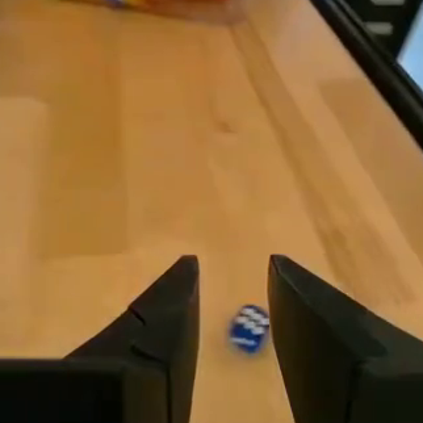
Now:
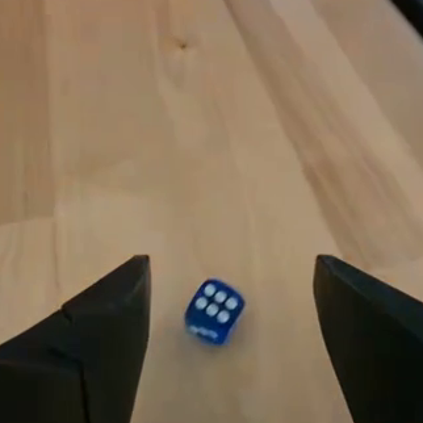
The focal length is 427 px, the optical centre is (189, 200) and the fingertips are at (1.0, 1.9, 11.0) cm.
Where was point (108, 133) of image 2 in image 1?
[170, 194]
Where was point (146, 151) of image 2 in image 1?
[199, 211]
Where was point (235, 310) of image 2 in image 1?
[266, 327]
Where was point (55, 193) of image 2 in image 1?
[132, 236]
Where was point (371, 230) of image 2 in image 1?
[366, 281]
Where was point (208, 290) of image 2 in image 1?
[246, 311]
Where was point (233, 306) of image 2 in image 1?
[265, 323]
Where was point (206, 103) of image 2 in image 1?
[244, 177]
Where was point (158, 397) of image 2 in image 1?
[211, 395]
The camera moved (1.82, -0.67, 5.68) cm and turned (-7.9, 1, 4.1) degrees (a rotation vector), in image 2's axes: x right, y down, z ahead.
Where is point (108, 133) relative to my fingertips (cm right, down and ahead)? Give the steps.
In image 1: (170, 194)
Lens distortion: small
With the camera's turn undone = (170, 194) rotated by (7.9, -1, -4.1) degrees = (160, 136)
Disparity in x = 160 − 108 = 52 px
Pixels from centre = 160 − 189 = -29 px
Depth = (focal length × move right − pixels from centre × move ahead) / disparity = (427 × 1.82 − (-29) × 5.68) / 52 = (777.14 − (-164.72)) / 52 = 941.86 / 52 = 18.1 cm
Right of the camera = (x − centre x) × depth / focal length = (108 − 189) × 18.1 / 427 = -3.4 cm
Down from the camera = (y − centre y) × depth / focal length = (133 − 200) × 18.1 / 427 = -2.8 cm
From the fingertips = (right, down, depth) − fingertips = (-3.4, -2.8, 18.1) − (1.0, 1.9, 11.0) = (-4.4, -4.7, 7.1) cm
Between the fingers? no
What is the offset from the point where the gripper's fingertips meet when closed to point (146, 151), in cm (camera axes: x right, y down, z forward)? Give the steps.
In image 1: (199, 211)
Lens distortion: small
With the camera's turn undone = (199, 211) rotated by (7.9, -1, -4.1) degrees = (190, 151)
Disparity in x = 190 − 146 = 44 px
Pixels from centre = 190 − 189 = 1 px
Depth = (focal length × move right − pixels from centre × move ahead) / disparity = (427 × 1.82 − 1 × 5.68) / 44 = (777.14 − 5.68) / 44 = 771.46 / 44 = 17.5 cm
Right of the camera = (x − centre x) × depth / focal length = (146 − 189) × 17.5 / 427 = -1.8 cm
Down from the camera = (y − centre y) × depth / focal length = (151 − 200) × 17.5 / 427 = -2.0 cm
From the fingertips = (right, down, depth) − fingertips = (-1.8, -2.0, 17.5) − (1.0, 1.9, 11.0) = (-2.8, -3.9, 6.5) cm
Between the fingers? no
